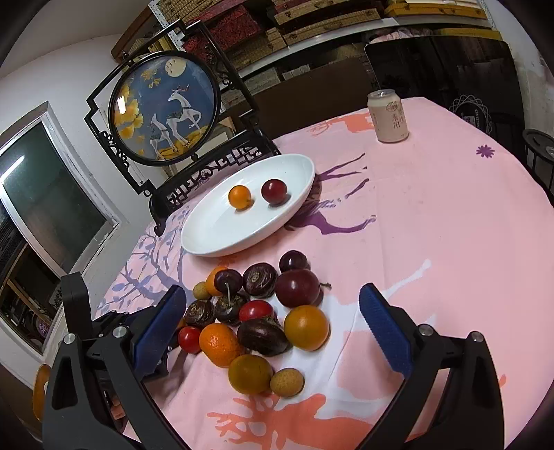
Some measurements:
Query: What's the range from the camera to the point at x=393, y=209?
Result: 22 centimeters
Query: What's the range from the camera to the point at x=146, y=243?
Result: 53 centimeters
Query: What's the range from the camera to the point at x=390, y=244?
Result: 19 centimeters
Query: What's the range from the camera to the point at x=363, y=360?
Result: 13 centimeters
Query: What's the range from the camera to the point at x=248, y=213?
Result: 36 centimeters
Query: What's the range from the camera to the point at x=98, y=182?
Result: 101 centimeters
